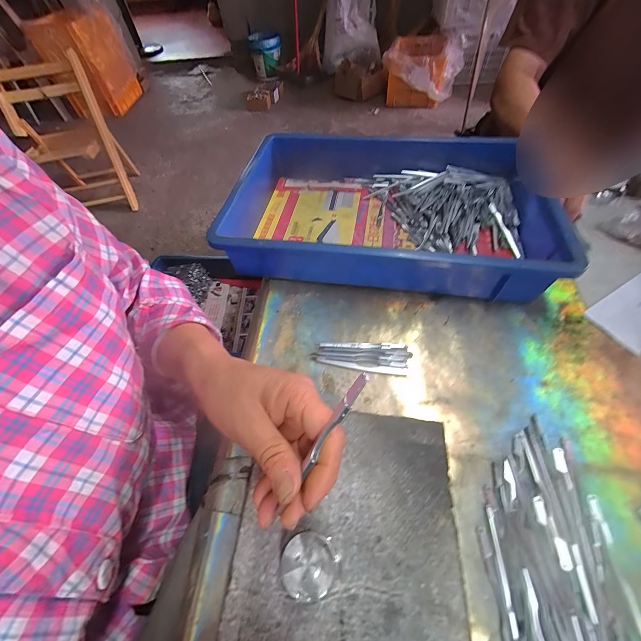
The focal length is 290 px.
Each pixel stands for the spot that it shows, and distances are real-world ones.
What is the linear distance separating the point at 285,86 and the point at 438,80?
0.904m

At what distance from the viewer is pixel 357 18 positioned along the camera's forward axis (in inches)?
65.38

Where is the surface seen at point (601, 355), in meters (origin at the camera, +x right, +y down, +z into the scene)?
(0.313, 0.039, 0.328)

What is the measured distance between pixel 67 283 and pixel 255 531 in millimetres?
208

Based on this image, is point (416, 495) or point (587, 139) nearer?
point (416, 495)

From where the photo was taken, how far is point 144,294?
0.302 m

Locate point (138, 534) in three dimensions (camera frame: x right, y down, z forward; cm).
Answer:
(-17.0, 20.0, 27.5)

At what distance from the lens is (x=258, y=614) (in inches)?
7.38

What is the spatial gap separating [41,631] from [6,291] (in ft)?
0.592

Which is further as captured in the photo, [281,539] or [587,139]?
[587,139]

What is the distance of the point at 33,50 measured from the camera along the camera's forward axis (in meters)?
1.634

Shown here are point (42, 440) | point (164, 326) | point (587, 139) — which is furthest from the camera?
point (587, 139)

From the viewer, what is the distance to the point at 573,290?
0.379 meters

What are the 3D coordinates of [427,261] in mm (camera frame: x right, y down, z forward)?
(120, -67, 331)

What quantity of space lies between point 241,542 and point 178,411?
23.0cm

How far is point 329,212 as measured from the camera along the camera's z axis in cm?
48.8

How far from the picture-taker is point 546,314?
362mm

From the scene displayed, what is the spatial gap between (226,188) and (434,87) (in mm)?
1250

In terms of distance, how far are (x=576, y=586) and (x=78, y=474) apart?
35.1cm

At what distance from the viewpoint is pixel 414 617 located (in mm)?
181

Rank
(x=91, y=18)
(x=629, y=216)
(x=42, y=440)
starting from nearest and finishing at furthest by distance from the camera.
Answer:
(x=42, y=440) → (x=629, y=216) → (x=91, y=18)

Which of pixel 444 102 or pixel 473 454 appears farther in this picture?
pixel 444 102

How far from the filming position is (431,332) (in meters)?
0.361
